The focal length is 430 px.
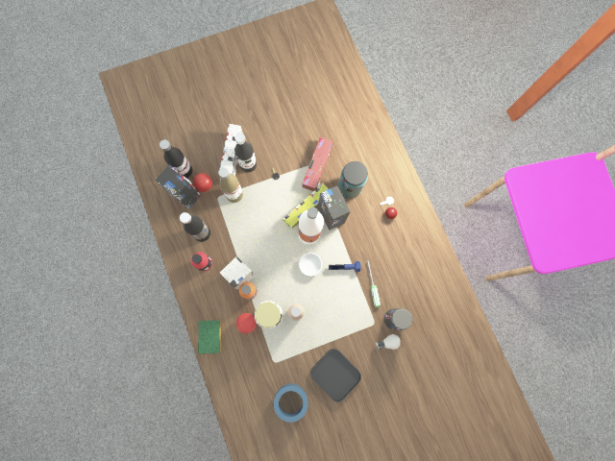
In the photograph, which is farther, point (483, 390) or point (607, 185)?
point (607, 185)

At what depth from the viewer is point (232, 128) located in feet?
4.80

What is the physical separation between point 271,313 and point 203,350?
0.882 ft

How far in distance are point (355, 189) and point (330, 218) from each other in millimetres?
134

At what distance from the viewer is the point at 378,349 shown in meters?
1.37

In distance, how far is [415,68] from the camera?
2.31m

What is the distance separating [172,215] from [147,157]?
0.24 meters

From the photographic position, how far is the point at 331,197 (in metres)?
1.33

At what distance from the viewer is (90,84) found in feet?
7.36

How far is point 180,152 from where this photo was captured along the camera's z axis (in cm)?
137.1

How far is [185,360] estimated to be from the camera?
197.0cm

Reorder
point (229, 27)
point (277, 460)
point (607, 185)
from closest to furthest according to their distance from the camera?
point (277, 460)
point (607, 185)
point (229, 27)

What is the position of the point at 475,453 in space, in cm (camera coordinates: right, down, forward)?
(53.1, 70.8, 134.6)

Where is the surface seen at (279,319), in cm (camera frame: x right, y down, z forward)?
(-8.6, 27.1, 129.4)

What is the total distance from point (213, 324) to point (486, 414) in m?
0.93

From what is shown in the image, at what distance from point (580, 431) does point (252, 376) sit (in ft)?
5.29

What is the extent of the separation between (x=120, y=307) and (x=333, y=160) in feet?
4.11

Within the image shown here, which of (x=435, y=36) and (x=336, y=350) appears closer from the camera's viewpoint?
(x=336, y=350)

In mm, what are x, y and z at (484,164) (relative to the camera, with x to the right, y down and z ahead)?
(922, -342, 2210)

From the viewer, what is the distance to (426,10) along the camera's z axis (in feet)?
7.85

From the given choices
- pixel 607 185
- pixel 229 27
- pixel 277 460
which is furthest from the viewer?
pixel 229 27

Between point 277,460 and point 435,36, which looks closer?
point 277,460

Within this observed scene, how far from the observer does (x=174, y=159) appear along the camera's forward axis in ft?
4.45
